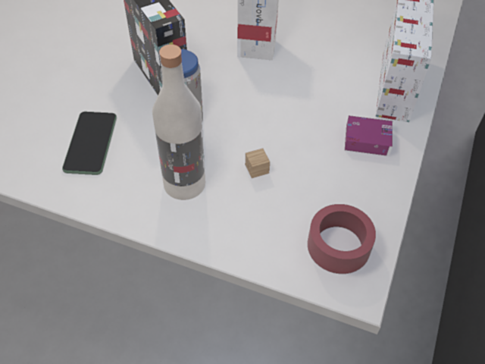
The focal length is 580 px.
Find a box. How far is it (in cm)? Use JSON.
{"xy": [405, 59], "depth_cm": 103.2}
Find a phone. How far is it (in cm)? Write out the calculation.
Pixel: (89, 143)
Opposite edges: (71, 138), (109, 148)
Apparent span = sqrt((109 - 71)**2 + (148 - 138)**2) = 39 px
Physical span ~ 7.7 cm
Depth = focal length * physical span / apparent span = 580 * 7.7 / 39 = 114.5 cm
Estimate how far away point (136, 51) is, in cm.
120.1
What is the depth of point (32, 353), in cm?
152.4
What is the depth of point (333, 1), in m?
1.387
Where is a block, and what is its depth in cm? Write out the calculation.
Pixel: (257, 163)
Opposite edges: (253, 150), (261, 175)
Apparent span = sqrt((261 - 253)**2 + (175 - 150)**2) = 26 px
Physical span ~ 4.8 cm
Depth = focal length * physical span / apparent span = 580 * 4.8 / 26 = 107.1 cm
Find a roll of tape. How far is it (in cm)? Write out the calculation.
Pixel: (348, 222)
Opposite edges: (332, 272), (349, 205)
Apparent span = sqrt((349 - 332)**2 + (272 - 205)**2) = 69 px
Physical span ~ 11.4 cm
Depth = focal length * physical span / apparent span = 580 * 11.4 / 69 = 95.8 cm
